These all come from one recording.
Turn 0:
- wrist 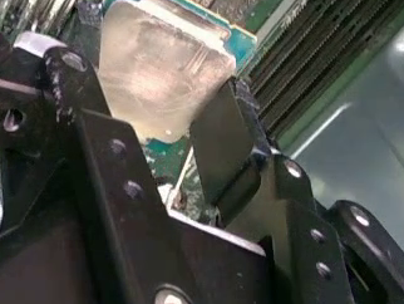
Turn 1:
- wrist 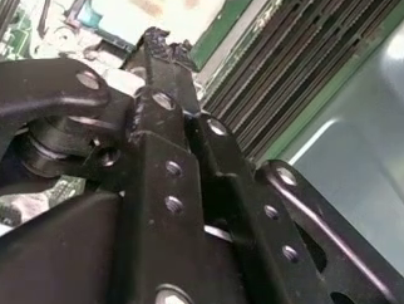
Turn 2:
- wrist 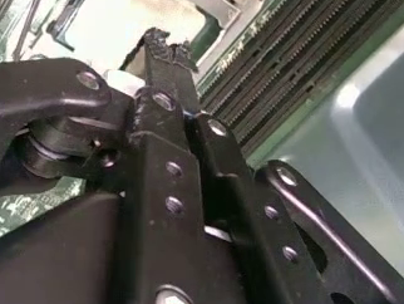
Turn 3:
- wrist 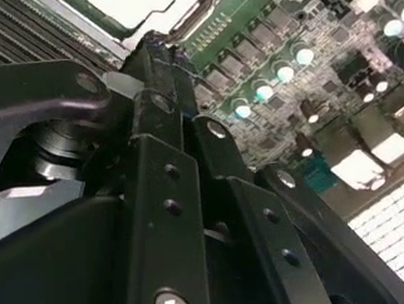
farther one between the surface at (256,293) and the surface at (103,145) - The surface at (103,145)
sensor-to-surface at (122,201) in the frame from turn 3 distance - 3 in
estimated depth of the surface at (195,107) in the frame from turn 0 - 6 in
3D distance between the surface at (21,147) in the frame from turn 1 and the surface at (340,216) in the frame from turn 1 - 3 in
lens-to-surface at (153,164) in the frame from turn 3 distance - 4 in
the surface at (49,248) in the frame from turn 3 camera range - 3 in
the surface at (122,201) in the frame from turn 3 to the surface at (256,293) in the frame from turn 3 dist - 1 in
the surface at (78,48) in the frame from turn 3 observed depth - 9 in
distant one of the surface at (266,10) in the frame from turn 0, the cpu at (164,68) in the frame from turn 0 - The surface at (266,10) in the frame from turn 0
